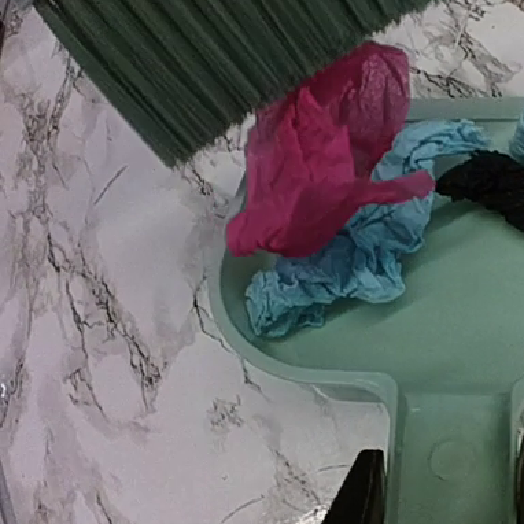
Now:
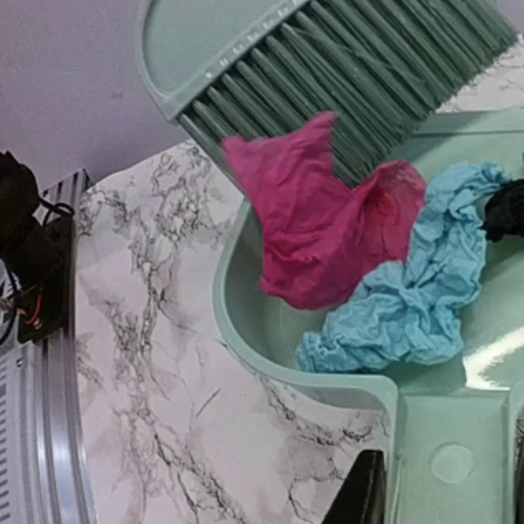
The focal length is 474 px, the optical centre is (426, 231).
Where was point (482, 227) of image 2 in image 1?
moved
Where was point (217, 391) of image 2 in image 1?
[122, 169]
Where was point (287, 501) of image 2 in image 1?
[191, 307]
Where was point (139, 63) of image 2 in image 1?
out of view
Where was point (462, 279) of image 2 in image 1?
moved
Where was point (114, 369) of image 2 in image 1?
[17, 166]
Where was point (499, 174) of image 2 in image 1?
moved
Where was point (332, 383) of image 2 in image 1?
moved
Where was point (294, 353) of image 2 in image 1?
moved
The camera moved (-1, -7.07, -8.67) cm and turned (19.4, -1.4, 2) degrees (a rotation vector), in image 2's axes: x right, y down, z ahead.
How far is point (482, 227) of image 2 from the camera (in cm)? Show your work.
Same point in image 1: it moved, so can't triangulate
Depth ≈ 13.9 cm
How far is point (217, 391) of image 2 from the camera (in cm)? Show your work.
Same point in image 1: (122, 169)
Lens distortion: too large to triangulate
Depth ≈ 31.9 cm
